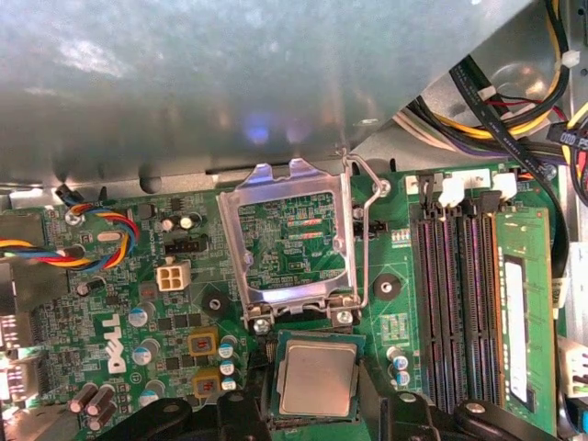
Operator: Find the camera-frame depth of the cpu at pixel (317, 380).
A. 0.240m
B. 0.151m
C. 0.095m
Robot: B
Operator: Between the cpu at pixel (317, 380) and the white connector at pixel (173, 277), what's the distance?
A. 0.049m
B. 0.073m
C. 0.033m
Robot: B
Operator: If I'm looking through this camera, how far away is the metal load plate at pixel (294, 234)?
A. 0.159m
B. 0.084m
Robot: A
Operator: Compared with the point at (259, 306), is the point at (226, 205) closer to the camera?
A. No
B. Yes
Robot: B
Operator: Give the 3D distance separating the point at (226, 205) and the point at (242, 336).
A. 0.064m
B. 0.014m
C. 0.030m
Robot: A
